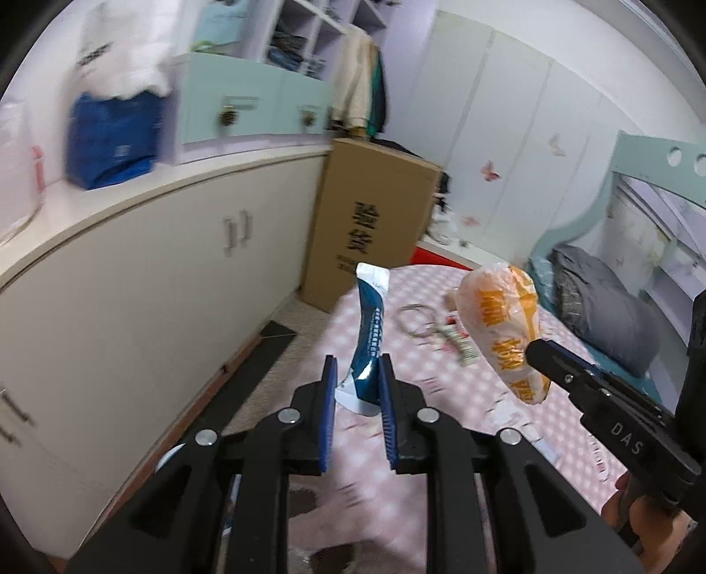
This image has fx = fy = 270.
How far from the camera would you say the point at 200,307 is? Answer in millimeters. 686
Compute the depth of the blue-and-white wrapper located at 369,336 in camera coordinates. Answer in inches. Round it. 5
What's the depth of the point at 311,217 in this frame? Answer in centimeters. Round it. 117
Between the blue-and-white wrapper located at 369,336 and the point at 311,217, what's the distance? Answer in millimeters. 1117
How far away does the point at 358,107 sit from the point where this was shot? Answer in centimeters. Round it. 101
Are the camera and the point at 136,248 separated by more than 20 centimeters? yes
